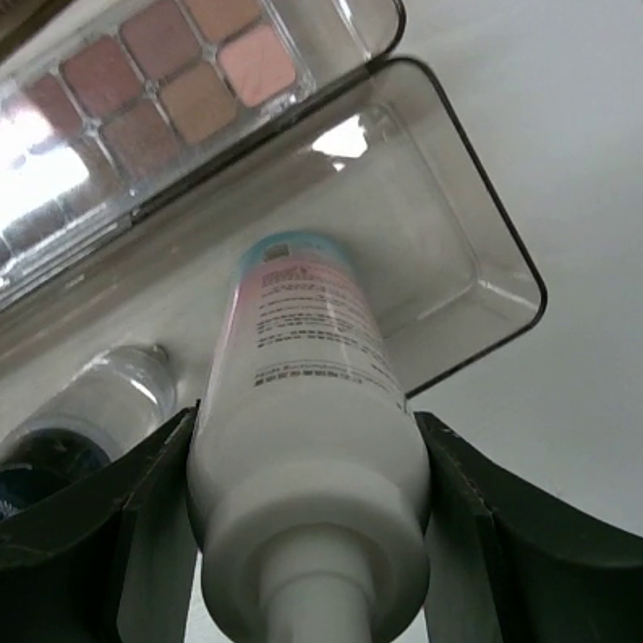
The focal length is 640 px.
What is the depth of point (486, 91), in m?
0.212
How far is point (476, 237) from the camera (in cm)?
22.0
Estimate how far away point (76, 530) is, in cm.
8.0
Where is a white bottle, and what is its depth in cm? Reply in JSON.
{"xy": [308, 468], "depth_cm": 9.8}
